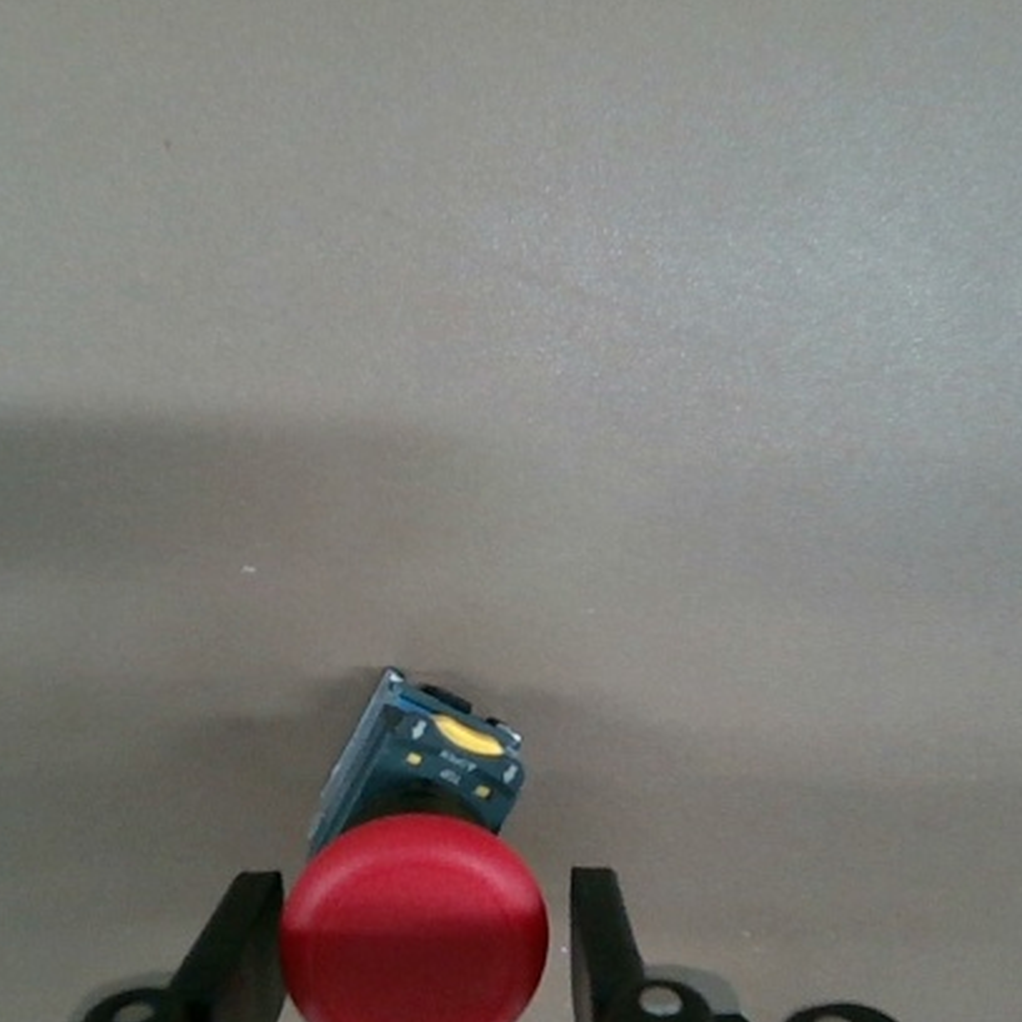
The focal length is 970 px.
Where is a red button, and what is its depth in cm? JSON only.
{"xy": [417, 920], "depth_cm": 13.3}
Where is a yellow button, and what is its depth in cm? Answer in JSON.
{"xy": [457, 732], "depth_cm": 17.6}
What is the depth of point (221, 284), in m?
0.188
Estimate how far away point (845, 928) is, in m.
0.224
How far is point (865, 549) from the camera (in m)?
0.209
